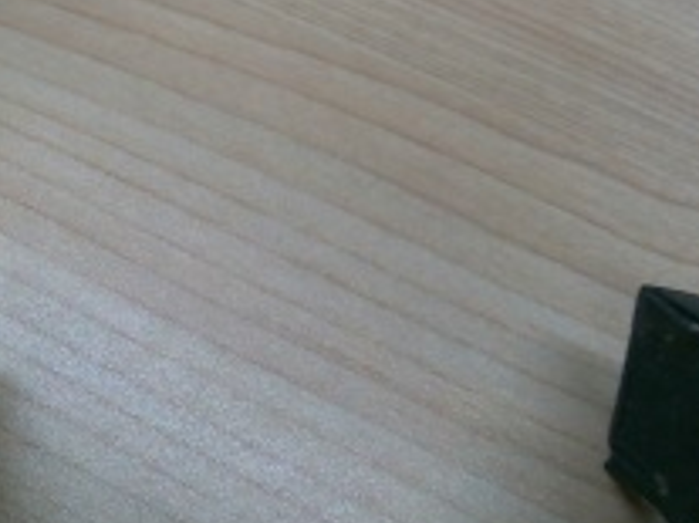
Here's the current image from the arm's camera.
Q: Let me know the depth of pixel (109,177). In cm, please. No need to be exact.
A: About 11 cm from the camera.
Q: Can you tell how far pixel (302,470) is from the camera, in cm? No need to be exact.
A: The camera is 10 cm from pixel (302,470).
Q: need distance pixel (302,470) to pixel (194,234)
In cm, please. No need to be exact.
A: It's about 4 cm.
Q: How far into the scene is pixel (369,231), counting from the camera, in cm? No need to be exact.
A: Maybe 11 cm.
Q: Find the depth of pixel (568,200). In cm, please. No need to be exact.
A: Looks like 12 cm.
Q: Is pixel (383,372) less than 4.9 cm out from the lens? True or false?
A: false
